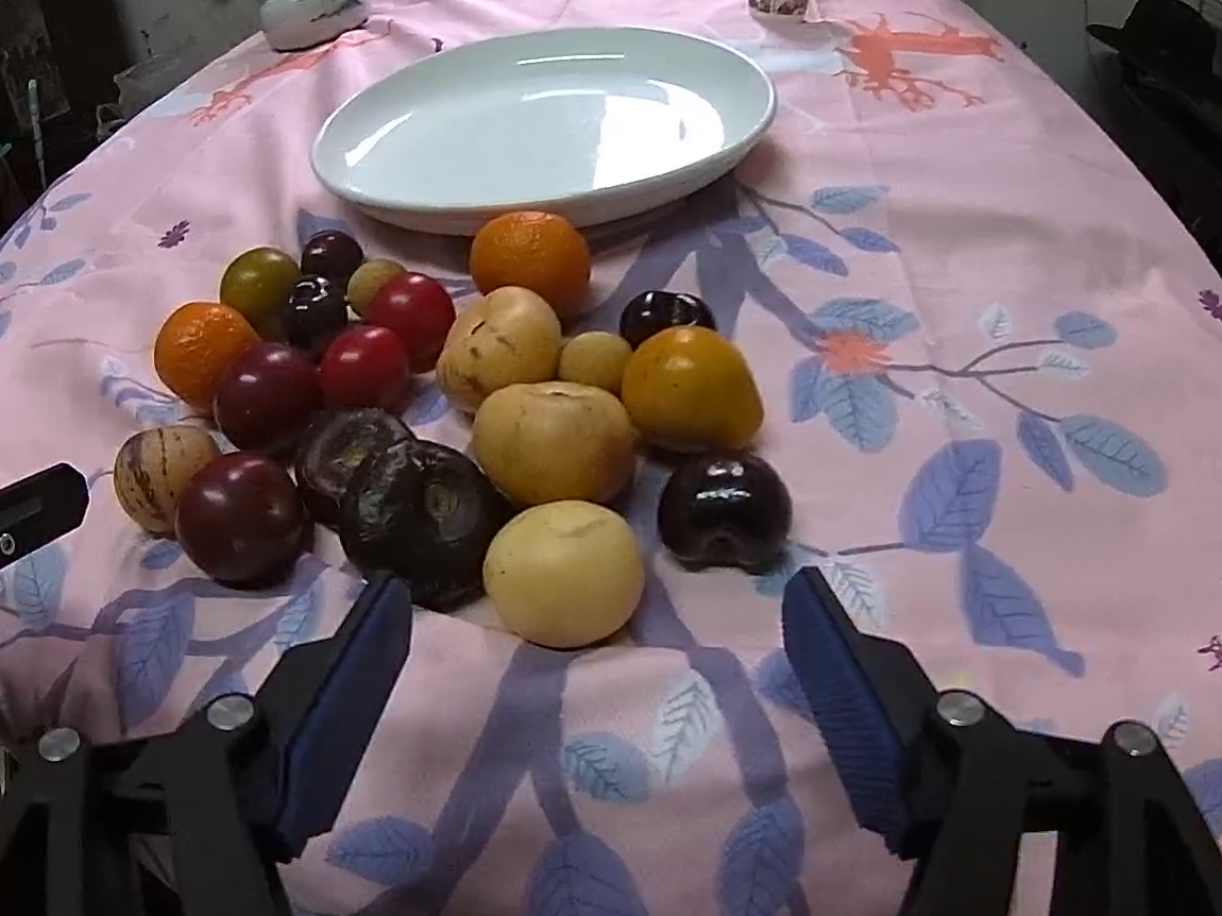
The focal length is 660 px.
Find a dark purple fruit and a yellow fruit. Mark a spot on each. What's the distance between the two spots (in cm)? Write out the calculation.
Dark purple fruit: pixel (722, 506), depth ≈ 16.4 cm
Yellow fruit: pixel (692, 395), depth ≈ 18.4 cm
Difference in the image plane ≈ 2.9 cm
Depth difference = 18.4 - 16.4 = 2.0 cm
Straight-line distance = √(difference in the image plane² + depth difference²) = √(2.9² + 2.0²) = 3.5 cm
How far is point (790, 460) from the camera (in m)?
0.196
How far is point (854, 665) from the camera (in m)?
0.085
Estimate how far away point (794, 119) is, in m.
0.351
